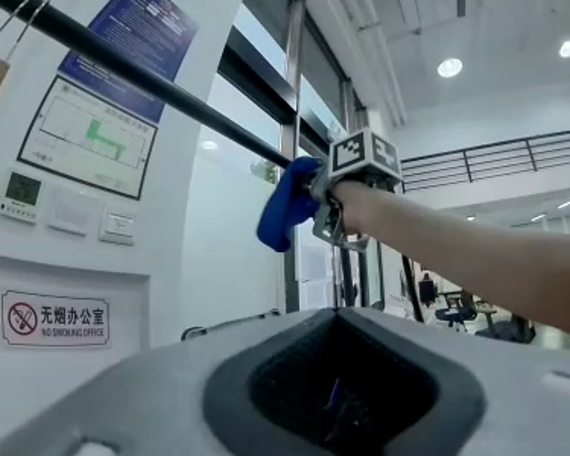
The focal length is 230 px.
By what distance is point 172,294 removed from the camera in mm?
628

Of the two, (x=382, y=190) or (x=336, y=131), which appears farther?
(x=336, y=131)

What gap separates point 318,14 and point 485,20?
121.34 inches

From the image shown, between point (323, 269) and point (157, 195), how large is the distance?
1637 mm

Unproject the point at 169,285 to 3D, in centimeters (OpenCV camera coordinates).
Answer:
(-31.8, 15.7, 62.3)

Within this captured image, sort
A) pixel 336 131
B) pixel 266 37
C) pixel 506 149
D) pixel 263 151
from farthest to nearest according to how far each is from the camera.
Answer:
pixel 506 149
pixel 336 131
pixel 266 37
pixel 263 151

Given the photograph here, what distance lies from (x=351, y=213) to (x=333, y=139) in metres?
2.16

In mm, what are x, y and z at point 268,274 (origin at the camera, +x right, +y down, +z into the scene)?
(-107, 288, 1448)

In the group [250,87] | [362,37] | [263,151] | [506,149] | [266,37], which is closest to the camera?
[263,151]

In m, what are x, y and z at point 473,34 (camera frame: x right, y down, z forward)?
(3.221, -3.501, 2.334)

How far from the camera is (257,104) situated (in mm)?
1512

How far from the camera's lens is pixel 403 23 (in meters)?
2.58

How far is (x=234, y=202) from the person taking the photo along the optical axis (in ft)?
4.28

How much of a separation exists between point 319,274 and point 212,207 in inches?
45.41

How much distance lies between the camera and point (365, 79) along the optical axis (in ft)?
10.72

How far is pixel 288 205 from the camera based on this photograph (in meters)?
0.39

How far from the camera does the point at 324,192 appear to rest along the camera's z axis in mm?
307

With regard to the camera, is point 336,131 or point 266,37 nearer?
point 266,37

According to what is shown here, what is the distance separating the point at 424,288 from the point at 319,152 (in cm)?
379.3

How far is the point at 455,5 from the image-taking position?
1909 millimetres

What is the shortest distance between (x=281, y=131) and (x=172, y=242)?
1.39 metres

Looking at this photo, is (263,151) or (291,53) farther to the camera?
(291,53)

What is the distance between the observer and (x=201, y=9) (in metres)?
0.66
